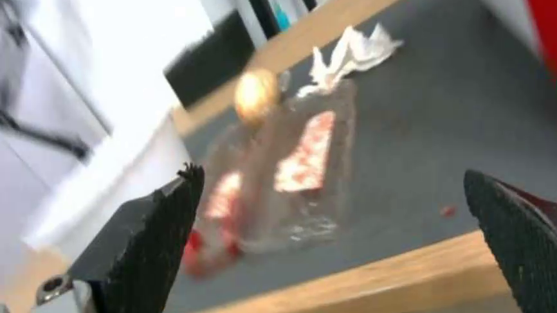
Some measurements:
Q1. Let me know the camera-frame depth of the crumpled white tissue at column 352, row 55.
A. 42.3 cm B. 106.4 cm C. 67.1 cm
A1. A. 42.3 cm

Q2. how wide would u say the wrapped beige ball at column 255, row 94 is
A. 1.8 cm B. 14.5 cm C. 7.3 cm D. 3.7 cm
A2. C. 7.3 cm

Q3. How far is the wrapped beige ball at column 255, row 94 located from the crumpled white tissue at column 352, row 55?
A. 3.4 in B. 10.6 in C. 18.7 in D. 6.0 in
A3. D. 6.0 in

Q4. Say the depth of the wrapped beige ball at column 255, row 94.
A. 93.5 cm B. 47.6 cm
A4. B. 47.6 cm

